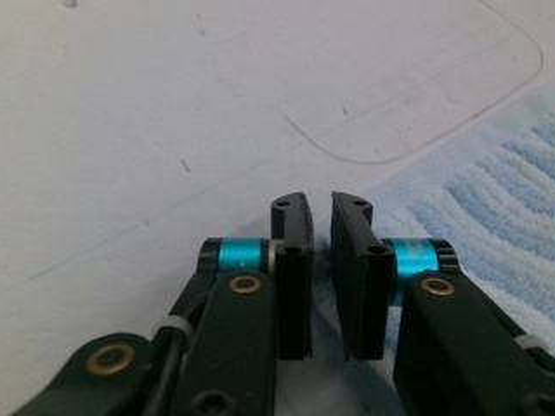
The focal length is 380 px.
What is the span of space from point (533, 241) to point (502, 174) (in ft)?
0.093

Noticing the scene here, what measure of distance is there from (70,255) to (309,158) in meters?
0.082

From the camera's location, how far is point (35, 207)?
113mm

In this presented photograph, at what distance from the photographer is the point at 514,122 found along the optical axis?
0.512 feet

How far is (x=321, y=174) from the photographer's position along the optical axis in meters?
0.131

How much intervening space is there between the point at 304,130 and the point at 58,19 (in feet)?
0.380

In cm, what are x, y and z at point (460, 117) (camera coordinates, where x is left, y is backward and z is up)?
(-7.6, -15.4, 3.8)

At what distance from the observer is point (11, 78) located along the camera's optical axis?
0.456ft

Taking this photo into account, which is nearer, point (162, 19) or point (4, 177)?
point (4, 177)

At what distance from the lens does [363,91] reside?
156 millimetres

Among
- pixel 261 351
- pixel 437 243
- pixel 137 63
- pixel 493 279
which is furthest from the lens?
pixel 137 63

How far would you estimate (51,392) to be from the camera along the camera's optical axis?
50 mm

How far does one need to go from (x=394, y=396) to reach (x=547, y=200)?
94mm

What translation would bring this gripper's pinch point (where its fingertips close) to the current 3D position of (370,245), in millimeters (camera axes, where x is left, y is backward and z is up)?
(-8, 37, 0)

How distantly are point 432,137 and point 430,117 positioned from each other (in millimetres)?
11

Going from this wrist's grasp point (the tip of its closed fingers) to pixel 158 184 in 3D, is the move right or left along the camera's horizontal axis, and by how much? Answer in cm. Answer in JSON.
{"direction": "left", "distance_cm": 4.9}

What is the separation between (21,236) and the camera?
10.8 cm

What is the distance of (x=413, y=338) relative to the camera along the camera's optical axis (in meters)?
0.064

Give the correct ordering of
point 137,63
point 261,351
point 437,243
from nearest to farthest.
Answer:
point 261,351 < point 437,243 < point 137,63

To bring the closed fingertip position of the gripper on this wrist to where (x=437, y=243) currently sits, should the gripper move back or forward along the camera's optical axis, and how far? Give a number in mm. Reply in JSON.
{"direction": "back", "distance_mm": 32}

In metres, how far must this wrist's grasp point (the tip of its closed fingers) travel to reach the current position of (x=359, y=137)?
0.049

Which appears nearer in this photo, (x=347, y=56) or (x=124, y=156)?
(x=124, y=156)

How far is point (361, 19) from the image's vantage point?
0.597 ft

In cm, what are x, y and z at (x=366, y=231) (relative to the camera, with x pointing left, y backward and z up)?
(-1.9, -8.2, -0.5)

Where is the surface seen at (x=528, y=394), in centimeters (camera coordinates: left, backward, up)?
(-3.1, -4.6, -2.3)

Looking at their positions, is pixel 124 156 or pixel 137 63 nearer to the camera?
pixel 124 156

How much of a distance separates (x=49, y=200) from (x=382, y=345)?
104 mm
